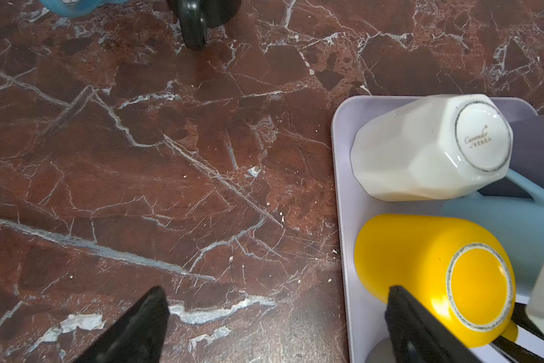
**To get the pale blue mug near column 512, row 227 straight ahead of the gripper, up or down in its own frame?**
Down

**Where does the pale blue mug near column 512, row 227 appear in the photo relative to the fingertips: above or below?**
Above

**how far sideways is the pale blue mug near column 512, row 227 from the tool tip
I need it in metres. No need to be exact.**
0.20 metres right

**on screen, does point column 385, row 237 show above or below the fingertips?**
Above

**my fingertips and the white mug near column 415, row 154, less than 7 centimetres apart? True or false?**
False

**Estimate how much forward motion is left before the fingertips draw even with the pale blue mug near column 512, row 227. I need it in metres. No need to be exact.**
0.10 metres

